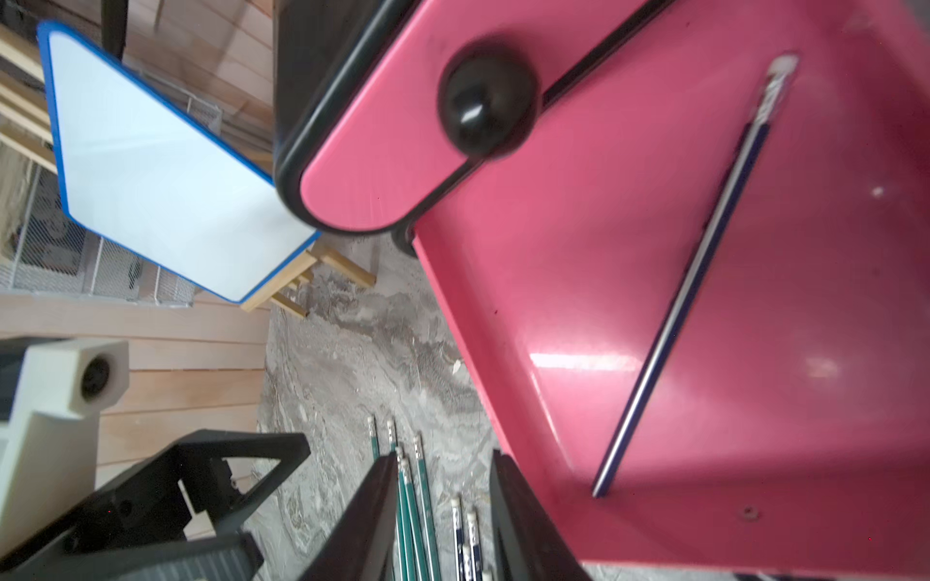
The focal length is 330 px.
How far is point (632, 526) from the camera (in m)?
0.144
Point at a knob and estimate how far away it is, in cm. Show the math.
Location: (488, 85)
Edge pixels: (438, 101), (540, 101)
Span in the image = 540 - 438 = 102 px
True span ≈ 2.9 cm
Distance = focal length · true span / span in the image = 330 · 2.9 / 102 = 9.4 cm
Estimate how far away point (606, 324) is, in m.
0.164
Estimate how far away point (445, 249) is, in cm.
19.2
